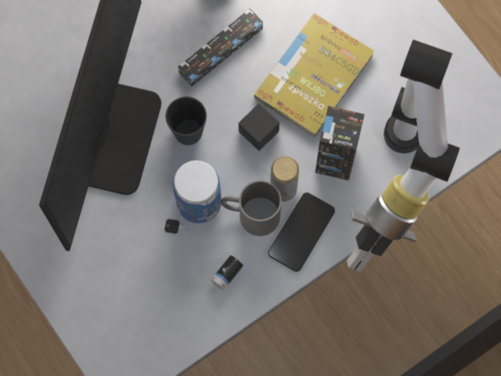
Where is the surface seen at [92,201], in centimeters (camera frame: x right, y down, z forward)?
(-30.9, 2.7, 258.7)

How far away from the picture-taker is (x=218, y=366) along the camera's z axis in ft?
11.077

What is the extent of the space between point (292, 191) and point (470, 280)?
1.057 meters

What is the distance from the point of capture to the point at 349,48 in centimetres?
265.0

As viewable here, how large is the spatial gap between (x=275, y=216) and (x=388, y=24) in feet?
1.649

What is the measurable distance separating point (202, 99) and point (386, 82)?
1.218 feet

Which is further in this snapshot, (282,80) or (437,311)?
(437,311)

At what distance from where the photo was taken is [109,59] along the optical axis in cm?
242.5

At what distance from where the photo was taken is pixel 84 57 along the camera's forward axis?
2.239 m

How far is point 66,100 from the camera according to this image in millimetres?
2645

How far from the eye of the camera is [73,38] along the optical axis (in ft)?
8.800

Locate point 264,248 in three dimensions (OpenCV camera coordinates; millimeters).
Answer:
(28, 118, 2559)

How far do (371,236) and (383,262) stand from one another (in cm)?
121.3

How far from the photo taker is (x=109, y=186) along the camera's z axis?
8.482 feet

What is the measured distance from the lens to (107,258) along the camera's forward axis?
100.58 inches

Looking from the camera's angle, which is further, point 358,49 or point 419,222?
point 419,222

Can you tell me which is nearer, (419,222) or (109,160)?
(109,160)
